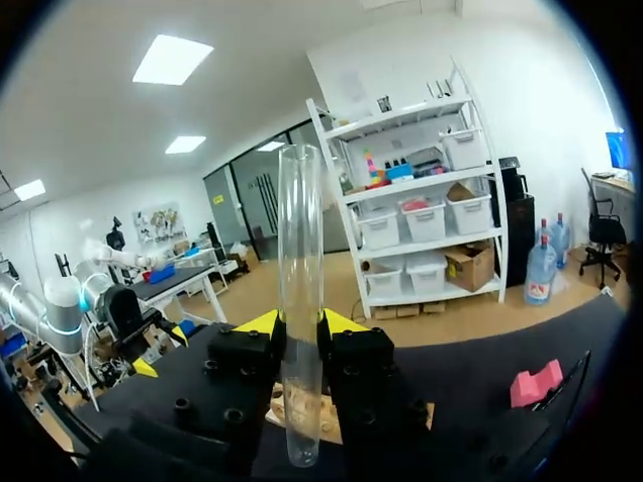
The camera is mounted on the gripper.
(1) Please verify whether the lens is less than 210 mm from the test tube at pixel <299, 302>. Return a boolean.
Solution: True
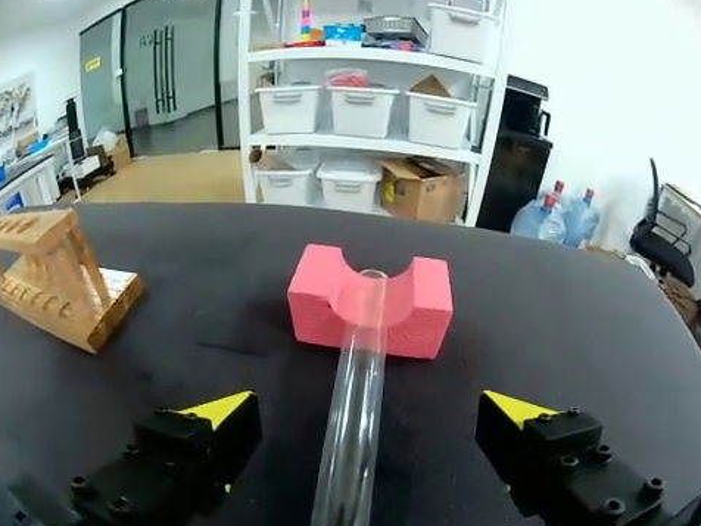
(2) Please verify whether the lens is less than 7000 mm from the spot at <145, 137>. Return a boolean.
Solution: True
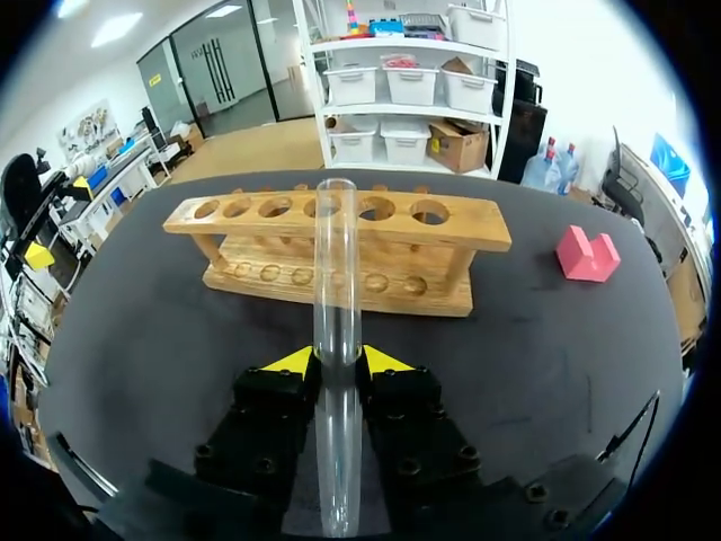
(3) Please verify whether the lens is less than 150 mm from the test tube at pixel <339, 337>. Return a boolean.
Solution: True
